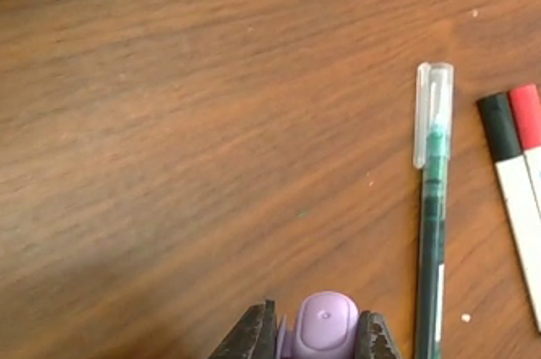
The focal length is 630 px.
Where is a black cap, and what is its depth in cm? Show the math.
Pixel: (494, 109)
Edge pixels: (491, 96), (508, 159)
Span in the image = sqrt((508 - 491)^2 + (159 - 96)^2) = 65 px
Real span ≈ 2.9 cm
Depth = focal length * real span / span in the image = 630 * 2.9 / 65 = 28.1 cm
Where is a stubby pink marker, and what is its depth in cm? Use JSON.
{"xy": [318, 351], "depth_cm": 13.0}
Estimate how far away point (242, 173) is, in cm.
20.2
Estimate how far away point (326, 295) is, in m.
0.14
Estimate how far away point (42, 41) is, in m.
0.16
